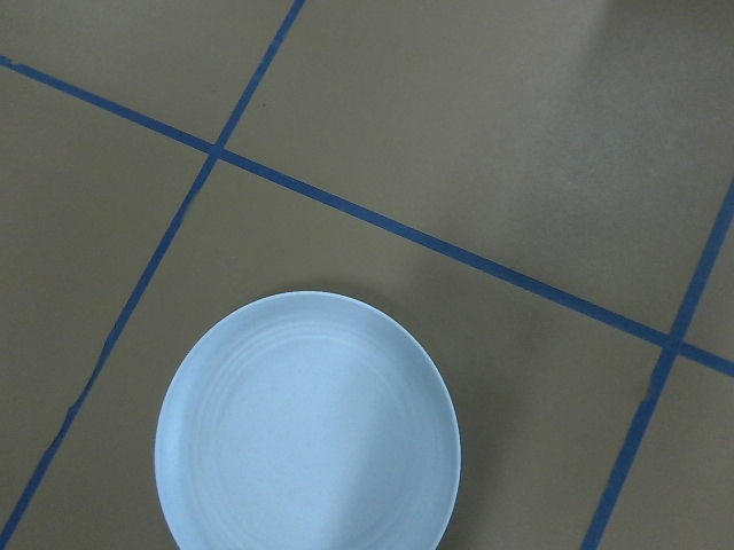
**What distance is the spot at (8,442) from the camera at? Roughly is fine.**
46 cm.

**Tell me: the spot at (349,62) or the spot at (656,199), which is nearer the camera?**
The spot at (656,199).

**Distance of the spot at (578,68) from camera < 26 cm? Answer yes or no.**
No.

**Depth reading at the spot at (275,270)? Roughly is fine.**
45 cm.

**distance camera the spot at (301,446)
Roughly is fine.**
41 cm.

